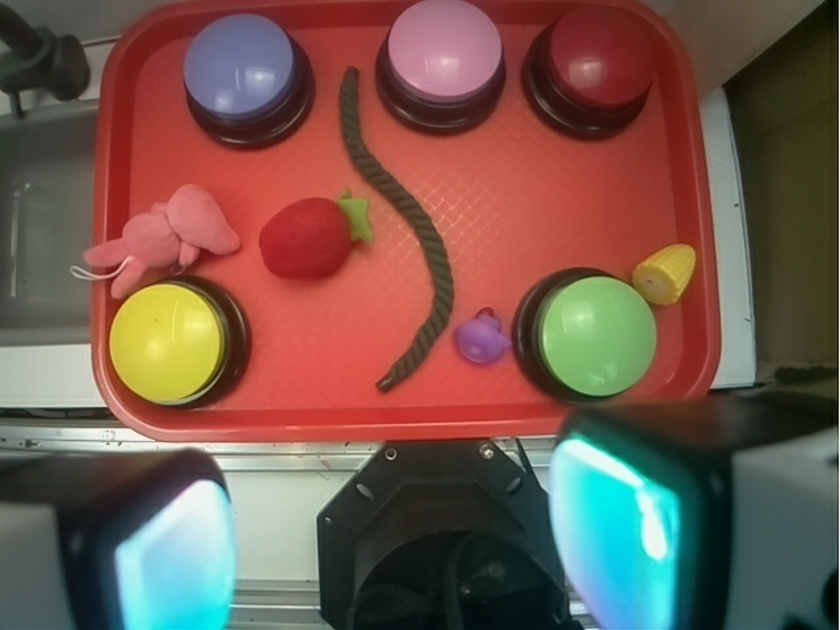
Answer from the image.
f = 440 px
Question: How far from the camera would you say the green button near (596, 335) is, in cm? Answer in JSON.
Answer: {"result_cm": 25.6}

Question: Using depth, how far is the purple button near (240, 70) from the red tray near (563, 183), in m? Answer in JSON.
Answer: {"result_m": 0.222}

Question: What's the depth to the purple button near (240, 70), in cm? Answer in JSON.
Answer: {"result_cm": 25.8}

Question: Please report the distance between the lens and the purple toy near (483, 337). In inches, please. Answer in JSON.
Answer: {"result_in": 10.2}

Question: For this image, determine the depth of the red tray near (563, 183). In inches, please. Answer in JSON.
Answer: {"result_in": 11.6}

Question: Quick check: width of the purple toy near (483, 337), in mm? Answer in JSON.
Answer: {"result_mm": 30}

